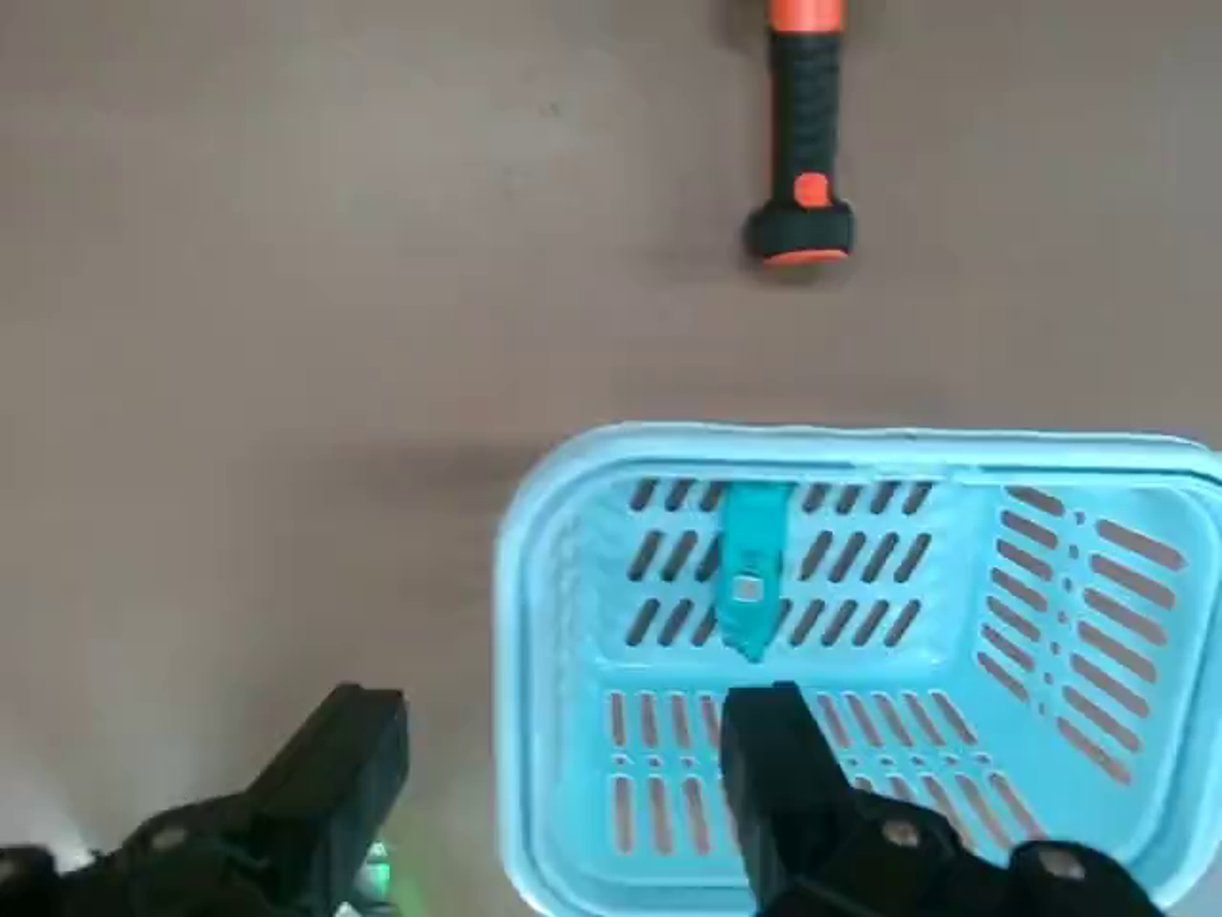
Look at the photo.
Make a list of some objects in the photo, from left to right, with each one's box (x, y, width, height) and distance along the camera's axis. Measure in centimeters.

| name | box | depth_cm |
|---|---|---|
| light blue plastic basket | [495, 424, 727, 493] | 43.9 |
| black and orange flashlight | [745, 0, 108, 266] | 35.4 |

